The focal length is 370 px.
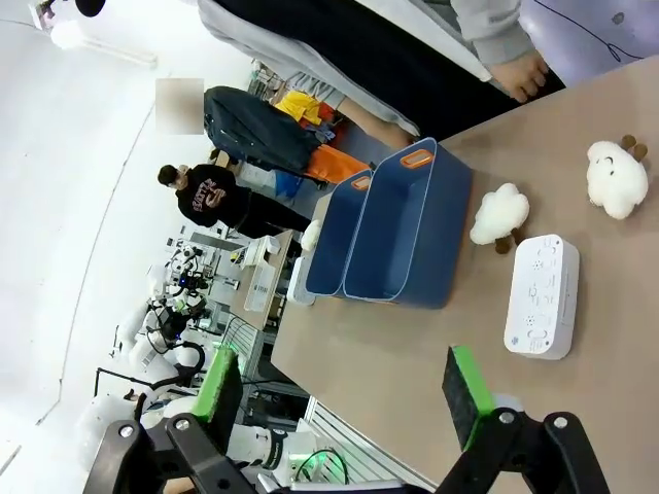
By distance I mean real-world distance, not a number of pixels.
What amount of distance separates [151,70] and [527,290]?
630.1cm

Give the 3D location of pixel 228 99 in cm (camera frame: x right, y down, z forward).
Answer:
(-61.1, -91.4, 203.6)

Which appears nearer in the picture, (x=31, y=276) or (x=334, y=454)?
(x=334, y=454)

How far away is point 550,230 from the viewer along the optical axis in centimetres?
42.4

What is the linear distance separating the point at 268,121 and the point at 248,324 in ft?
4.16

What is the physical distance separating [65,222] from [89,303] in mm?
1099

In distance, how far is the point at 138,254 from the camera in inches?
186.13

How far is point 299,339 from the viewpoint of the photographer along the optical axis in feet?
3.46

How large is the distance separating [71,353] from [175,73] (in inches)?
173.64

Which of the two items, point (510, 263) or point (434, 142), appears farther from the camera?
point (434, 142)

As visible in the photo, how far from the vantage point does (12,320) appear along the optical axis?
3291 mm

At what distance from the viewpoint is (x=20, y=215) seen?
3.54 m

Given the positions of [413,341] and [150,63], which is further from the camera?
[150,63]

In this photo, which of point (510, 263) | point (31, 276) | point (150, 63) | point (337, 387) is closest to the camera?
point (510, 263)

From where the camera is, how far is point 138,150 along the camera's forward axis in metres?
4.86

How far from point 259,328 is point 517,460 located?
2048 millimetres

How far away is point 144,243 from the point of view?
481.4 cm

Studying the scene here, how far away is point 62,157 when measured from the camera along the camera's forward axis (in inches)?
157.63

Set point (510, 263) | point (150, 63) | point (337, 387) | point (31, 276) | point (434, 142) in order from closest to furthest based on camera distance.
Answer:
point (510, 263) < point (434, 142) < point (337, 387) < point (31, 276) < point (150, 63)

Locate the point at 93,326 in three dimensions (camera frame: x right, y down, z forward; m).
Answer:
(-3.100, 0.961, 4.126)

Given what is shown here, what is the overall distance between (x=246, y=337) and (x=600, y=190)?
85.13 inches

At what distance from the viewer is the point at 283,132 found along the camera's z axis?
215.3cm

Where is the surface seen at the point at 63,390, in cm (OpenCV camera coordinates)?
(-342.4, 176.0, 368.1)
